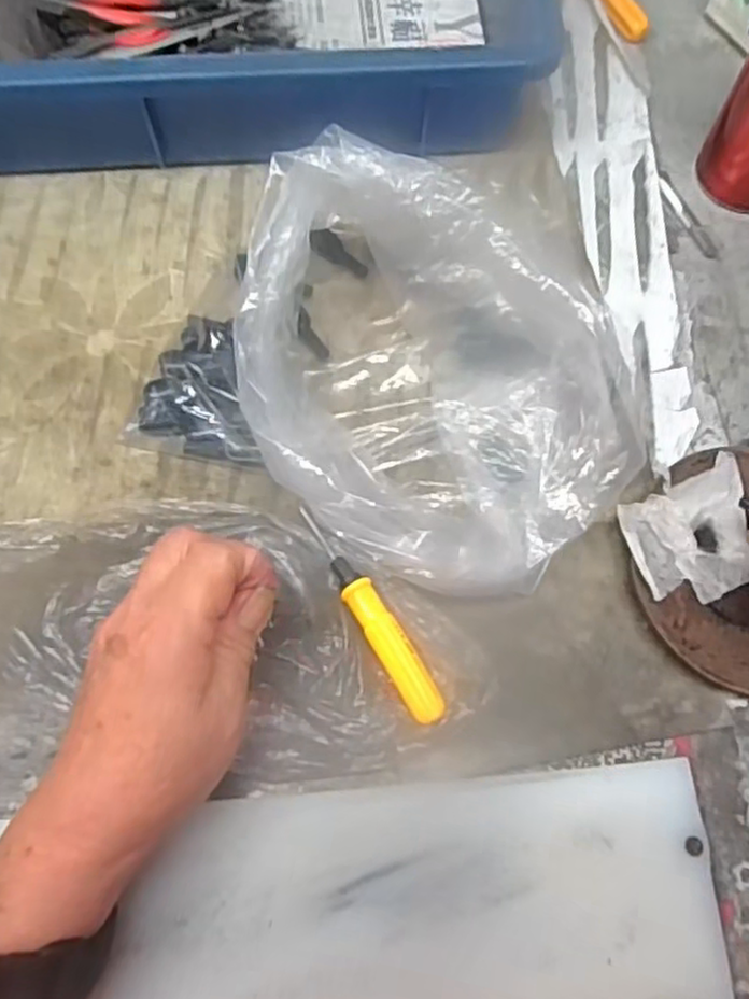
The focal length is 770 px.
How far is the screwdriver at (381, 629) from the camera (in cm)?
34.7
